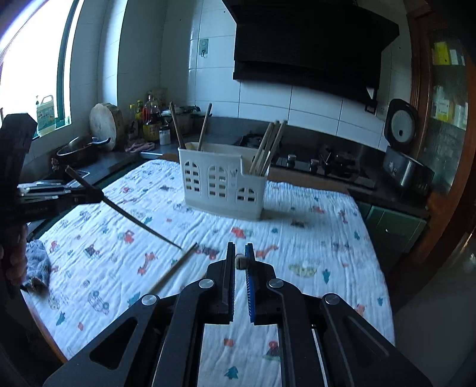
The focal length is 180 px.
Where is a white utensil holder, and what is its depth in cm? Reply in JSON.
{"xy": [217, 183], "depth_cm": 37.7}
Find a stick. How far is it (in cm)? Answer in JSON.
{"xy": [171, 105], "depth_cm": 33.6}
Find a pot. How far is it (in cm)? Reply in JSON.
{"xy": [85, 155], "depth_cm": 70.3}
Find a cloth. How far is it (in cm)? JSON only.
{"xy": [311, 234], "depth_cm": 37.5}
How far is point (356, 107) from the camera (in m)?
0.856
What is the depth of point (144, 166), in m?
0.645
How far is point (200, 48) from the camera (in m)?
0.913
